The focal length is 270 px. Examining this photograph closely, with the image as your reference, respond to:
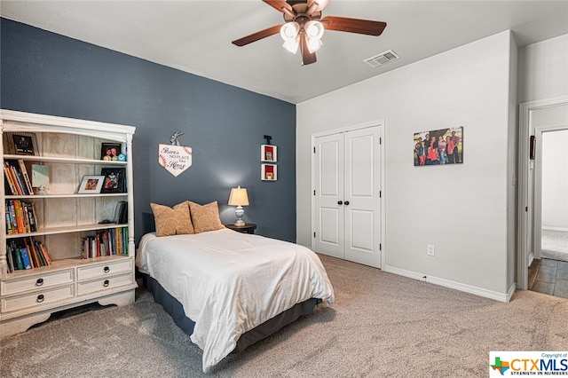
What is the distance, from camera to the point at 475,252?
9.30 ft

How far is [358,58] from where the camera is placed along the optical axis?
123 inches

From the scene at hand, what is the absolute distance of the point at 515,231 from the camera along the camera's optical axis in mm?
2924

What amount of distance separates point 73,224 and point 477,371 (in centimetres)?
356

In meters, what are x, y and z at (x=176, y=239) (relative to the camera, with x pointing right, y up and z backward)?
(-1.11, -0.51, -2.75)

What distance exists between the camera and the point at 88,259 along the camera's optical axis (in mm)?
2607

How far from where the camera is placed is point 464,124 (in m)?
2.89

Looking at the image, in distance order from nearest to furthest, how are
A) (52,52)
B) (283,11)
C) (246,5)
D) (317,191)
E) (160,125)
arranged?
1. (283,11)
2. (246,5)
3. (52,52)
4. (160,125)
5. (317,191)

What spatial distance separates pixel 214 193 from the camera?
151 inches

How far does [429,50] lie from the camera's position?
297 centimetres

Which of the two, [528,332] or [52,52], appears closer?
[528,332]

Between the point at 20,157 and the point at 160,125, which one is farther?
the point at 160,125

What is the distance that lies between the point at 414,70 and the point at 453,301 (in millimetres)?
2637

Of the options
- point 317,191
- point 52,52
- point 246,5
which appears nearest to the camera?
point 246,5

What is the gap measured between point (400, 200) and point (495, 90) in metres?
1.51

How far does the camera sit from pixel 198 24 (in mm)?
2473

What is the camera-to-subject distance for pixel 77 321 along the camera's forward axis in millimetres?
2334

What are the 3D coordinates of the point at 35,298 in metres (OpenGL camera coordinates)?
(-2.06, -0.91, -2.22)

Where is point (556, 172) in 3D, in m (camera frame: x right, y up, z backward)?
(6.63, 0.40, -6.50)

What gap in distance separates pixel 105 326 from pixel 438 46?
4.22m

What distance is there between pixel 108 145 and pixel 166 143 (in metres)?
0.70

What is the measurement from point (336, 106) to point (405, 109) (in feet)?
3.67

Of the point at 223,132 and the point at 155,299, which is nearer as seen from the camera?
the point at 155,299
